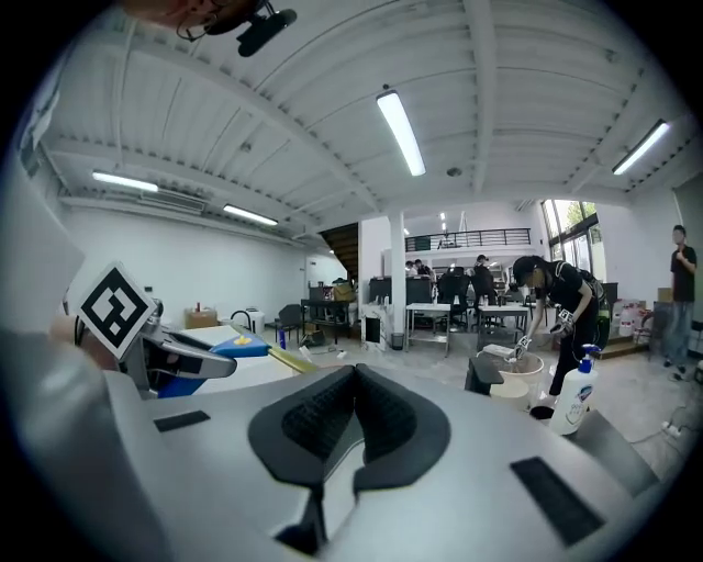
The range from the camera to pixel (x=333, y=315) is 4.1 meters.
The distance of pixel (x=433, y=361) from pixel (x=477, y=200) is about 3.1 meters.
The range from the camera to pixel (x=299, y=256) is 6.0 meters.
